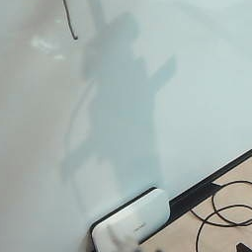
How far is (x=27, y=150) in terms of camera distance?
0.586 meters

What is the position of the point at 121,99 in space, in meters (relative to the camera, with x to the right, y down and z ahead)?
(-0.007, -0.038, 0.637)

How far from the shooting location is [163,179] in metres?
0.736

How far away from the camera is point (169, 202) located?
2.488 feet

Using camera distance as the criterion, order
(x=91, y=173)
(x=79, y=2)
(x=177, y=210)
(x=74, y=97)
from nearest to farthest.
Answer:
1. (x=79, y=2)
2. (x=74, y=97)
3. (x=91, y=173)
4. (x=177, y=210)

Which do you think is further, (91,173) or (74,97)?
(91,173)

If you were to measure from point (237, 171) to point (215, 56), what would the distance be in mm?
1264

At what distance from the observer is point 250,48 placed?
2.464 feet

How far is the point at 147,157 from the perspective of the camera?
702 mm

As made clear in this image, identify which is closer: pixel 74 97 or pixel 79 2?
pixel 79 2

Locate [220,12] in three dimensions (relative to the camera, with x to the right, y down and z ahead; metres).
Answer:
(0.147, -0.179, 0.685)

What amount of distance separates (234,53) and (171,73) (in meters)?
0.137

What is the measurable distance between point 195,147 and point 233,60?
0.162m

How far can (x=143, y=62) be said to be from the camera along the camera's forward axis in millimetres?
637

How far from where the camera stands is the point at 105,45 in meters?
0.593

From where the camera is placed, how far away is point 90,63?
0.592 m

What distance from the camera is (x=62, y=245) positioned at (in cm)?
66.7

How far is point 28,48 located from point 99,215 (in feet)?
0.907

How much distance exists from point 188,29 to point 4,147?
1.000 feet

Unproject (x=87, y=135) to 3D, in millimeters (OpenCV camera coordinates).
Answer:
(-52, 13, 628)

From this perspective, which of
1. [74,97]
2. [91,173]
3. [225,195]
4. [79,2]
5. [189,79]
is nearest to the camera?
[79,2]

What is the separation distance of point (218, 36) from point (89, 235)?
36.2 centimetres
